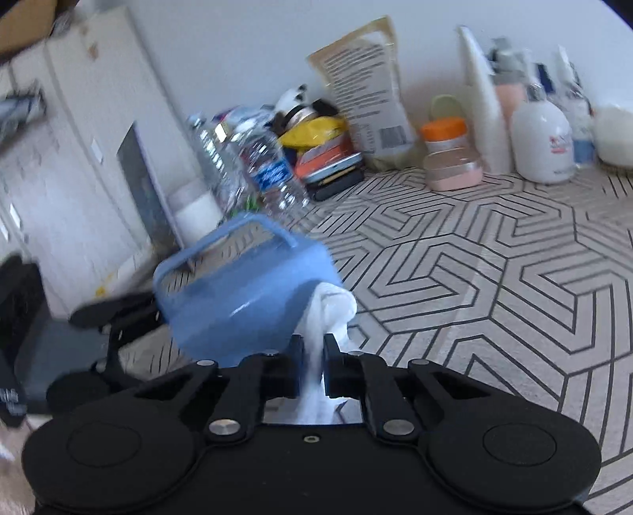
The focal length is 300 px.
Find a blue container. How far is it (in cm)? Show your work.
Position in the image: (240, 310)
Opposite edges: (173, 336), (322, 244)
Size in the image = √((322 − 173)² + (336 − 244)²) = 175 px
True size ≈ 10.4 cm
Distance from the camera = focal length × true size / size in the image = 300 × 10.4 / 175 = 17.8 cm
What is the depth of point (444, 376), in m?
0.078
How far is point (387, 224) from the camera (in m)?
0.296
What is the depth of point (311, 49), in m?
0.484
